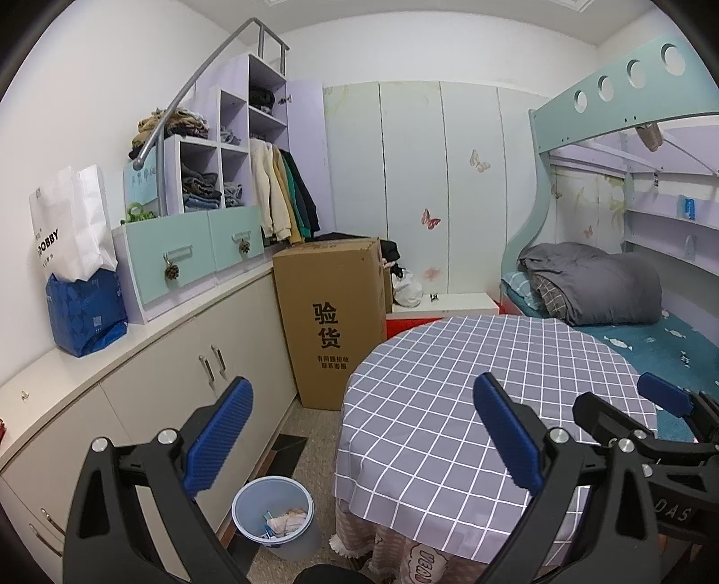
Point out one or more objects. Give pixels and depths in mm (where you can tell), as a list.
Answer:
- blue bag (85, 309)
- bed (674, 341)
- white paper bag (72, 224)
- blue bin (252, 507): 647 mm
- rolled grey quilt (597, 287): 984 mm
- cardboard box (330, 314): 1197 mm

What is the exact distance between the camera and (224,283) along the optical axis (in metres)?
0.990

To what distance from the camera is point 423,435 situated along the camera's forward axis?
1.073 ft

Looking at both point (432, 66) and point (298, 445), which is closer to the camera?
point (298, 445)

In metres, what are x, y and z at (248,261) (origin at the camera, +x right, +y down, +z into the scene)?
(-0.507, -0.172, 1.166)

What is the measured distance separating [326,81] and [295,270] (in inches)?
55.21

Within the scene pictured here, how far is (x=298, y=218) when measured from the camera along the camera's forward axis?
1.337 metres

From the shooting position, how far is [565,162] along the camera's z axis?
1320mm

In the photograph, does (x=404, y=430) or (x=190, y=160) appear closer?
(x=404, y=430)

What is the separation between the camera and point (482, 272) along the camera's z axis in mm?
1732

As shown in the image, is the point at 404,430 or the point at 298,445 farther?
the point at 298,445

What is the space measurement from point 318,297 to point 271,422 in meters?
0.611

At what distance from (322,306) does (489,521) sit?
106.1cm

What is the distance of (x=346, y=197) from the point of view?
5.593 feet

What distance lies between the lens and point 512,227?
5.227 feet

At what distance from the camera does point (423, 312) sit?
1550 mm

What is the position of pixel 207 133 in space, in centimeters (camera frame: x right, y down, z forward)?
(-65.1, -70.5, 88.1)

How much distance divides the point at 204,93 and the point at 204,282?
86.5cm
